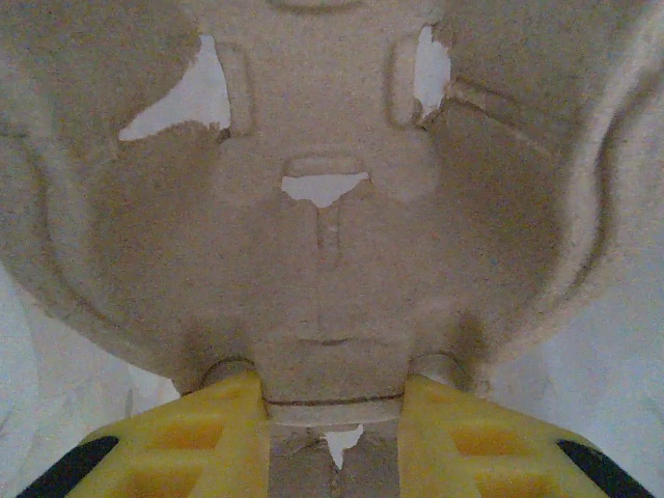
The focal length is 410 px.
**Question:** How far is the brown pulp cup carrier at pixel (332, 239) from where the picture was taken?
(A) 2.6 centimeters
(B) 17.9 centimeters
(C) 5.0 centimeters
(D) 9.4 centimeters
**Answer:** D

**Question:** What's the camera depth reading for the surface at (503, 256)?
(A) 8.6 centimeters
(B) 5.0 centimeters
**Answer:** A

**Question:** Camera-to-surface at (376, 385) range?
(A) 4.2 centimeters
(B) 2.0 centimeters
(C) 1.0 centimeters
(D) 8.6 centimeters
**Answer:** D

**Question:** What's the length of the vector from the surface at (402, 459) to the brown pulp cup carrier at pixel (332, 239)?
(A) 4.9 centimeters
(B) 9.3 centimeters
(C) 32.8 centimeters
(D) 17.5 centimeters
**Answer:** A

**Question:** Tell me how far into the scene the surface at (512, 117) sits, measured from the camera.
(A) 16.2 centimeters
(B) 7.7 centimeters
(C) 34.2 centimeters
**Answer:** B

**Question:** Need depth of the surface at (402, 459) from the camera.
(A) 18.3 centimeters
(B) 3.9 centimeters
(C) 8.5 centimeters
**Answer:** C

**Question:** What's the distance to the surface at (343, 348) from the camera position?
(A) 8.4 centimeters
(B) 16.1 centimeters
**Answer:** A

